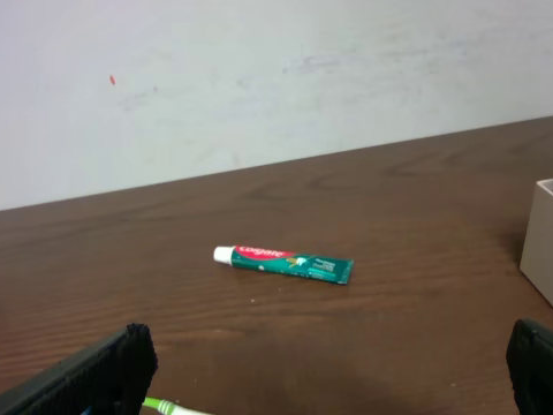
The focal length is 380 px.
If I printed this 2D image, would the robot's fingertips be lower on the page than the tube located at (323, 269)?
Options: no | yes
yes
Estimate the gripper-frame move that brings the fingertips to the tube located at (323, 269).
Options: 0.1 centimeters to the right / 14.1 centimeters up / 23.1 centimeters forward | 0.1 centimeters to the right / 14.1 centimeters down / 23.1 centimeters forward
0.1 centimeters to the right / 14.1 centimeters down / 23.1 centimeters forward
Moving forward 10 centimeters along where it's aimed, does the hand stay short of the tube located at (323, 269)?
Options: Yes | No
Yes
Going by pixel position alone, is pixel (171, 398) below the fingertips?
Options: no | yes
yes
